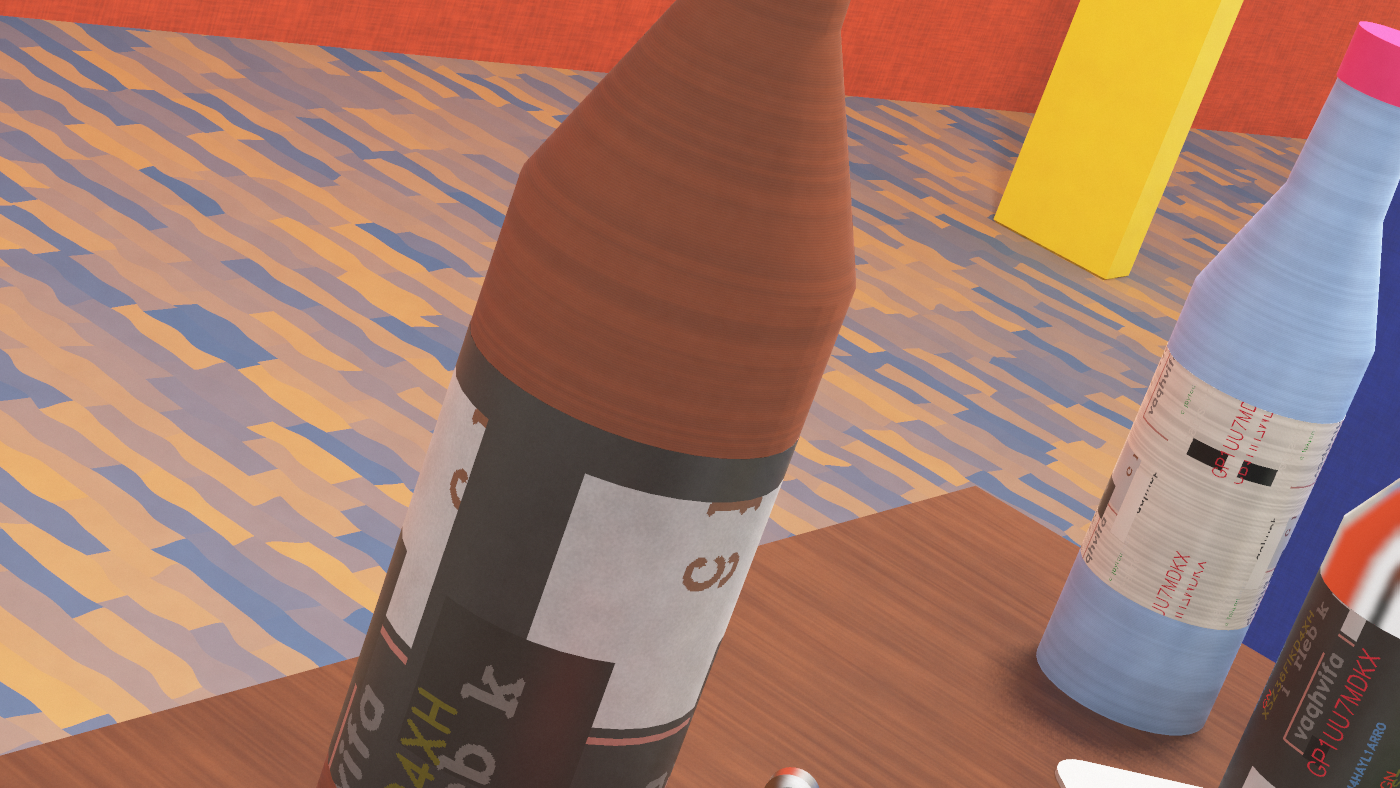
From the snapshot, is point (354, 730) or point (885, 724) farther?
point (885, 724)

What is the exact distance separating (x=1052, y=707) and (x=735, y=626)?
10.8 cm

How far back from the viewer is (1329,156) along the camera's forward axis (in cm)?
86.7

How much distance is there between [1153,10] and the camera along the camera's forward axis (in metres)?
3.920

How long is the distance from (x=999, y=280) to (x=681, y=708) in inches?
127.70

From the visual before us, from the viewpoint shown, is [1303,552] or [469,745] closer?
[469,745]

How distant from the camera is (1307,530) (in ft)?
4.449

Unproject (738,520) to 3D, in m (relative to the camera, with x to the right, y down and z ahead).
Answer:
(0.008, 0.027, 0.608)

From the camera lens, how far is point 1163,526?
89.6 cm

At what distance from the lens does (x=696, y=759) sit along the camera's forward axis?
0.798 metres

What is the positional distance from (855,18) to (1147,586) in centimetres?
357.6

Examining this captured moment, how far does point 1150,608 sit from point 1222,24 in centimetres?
310.8

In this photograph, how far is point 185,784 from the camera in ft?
2.290

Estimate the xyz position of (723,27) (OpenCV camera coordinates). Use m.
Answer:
(0.005, -0.074, 0.579)

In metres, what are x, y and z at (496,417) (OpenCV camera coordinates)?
(-0.043, 0.005, 0.598)

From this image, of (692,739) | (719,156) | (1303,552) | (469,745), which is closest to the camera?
(719,156)

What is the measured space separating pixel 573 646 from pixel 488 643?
0.018 m

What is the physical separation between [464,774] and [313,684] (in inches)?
6.16

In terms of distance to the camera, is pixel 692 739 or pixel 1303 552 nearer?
pixel 692 739

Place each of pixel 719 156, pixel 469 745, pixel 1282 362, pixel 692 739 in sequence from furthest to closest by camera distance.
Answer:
pixel 1282 362 > pixel 692 739 > pixel 469 745 > pixel 719 156

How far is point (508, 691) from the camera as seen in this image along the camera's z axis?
0.609 meters

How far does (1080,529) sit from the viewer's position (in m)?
3.080

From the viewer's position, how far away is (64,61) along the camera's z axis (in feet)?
11.064
